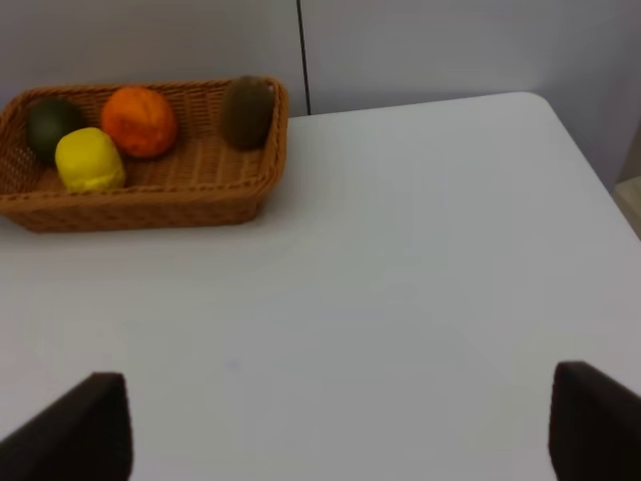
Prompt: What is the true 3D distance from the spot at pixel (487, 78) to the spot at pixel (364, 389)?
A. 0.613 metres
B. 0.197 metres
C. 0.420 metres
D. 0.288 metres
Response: C

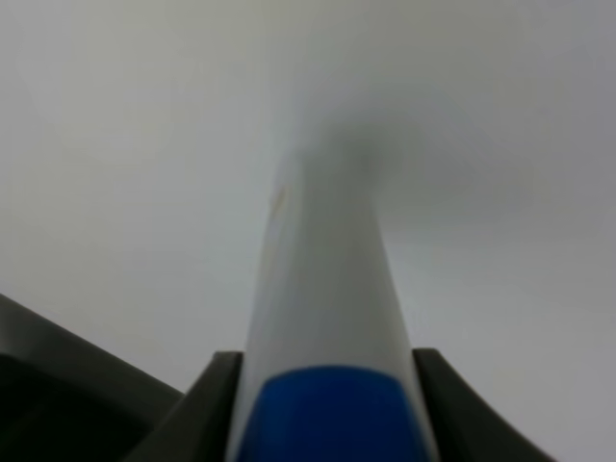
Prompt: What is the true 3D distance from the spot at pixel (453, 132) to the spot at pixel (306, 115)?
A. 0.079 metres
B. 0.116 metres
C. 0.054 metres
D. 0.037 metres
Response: C

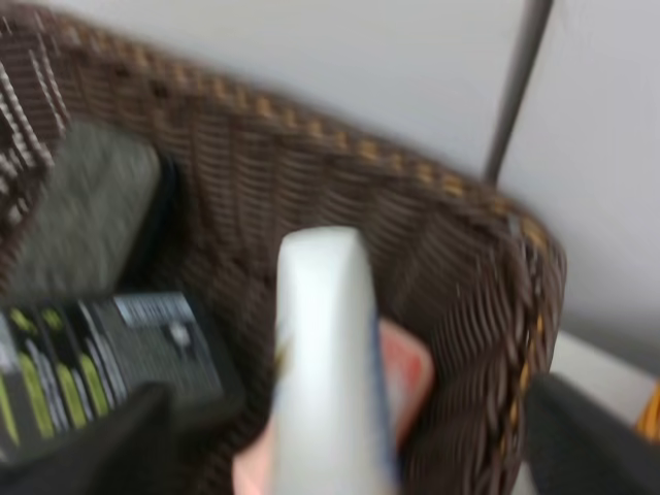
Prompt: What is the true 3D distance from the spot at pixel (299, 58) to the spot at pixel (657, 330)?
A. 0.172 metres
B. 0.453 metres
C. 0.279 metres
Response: A

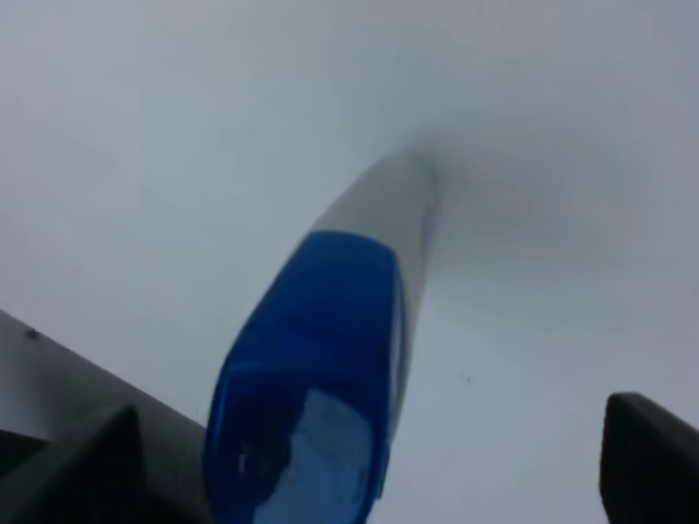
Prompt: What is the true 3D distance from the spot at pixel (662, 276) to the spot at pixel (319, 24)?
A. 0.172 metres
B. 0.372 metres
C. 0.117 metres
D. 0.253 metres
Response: A

